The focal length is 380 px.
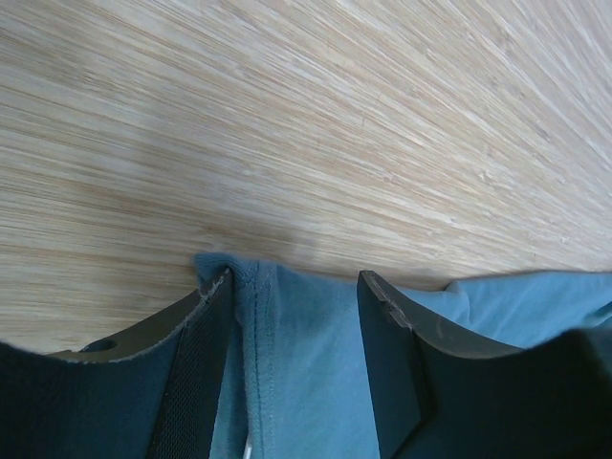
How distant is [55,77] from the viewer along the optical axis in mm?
109

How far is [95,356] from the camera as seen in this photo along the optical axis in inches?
2.59

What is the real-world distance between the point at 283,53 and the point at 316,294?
104 mm

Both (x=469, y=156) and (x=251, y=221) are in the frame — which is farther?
(x=469, y=156)

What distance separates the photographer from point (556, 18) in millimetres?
260

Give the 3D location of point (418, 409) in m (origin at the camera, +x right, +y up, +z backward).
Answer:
(0.023, -0.036, -0.075)

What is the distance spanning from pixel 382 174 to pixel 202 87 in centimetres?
9.9

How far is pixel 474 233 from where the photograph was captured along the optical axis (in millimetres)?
254

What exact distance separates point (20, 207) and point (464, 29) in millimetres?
225

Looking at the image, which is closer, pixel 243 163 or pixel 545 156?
pixel 243 163

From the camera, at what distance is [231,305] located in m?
0.144

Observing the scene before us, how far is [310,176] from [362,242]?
0.049 m

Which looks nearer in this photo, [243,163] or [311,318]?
[243,163]

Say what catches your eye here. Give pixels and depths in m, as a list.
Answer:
- shirt (306, 363): 0.180 m

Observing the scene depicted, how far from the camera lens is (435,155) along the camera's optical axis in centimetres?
21.4

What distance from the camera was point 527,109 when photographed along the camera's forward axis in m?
0.262

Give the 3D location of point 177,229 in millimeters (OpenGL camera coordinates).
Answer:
(-48, 1, -138)

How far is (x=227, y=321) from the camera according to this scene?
0.132m
